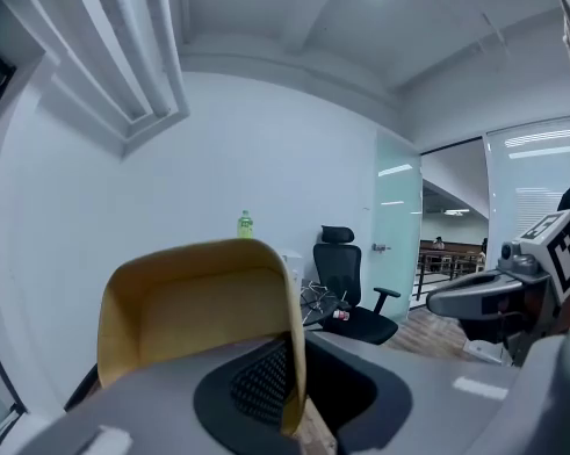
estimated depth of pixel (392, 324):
1.07 metres
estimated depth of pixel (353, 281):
1.44 metres
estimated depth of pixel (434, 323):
1.70 metres
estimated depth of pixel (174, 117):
1.27 metres
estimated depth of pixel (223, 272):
0.14 metres
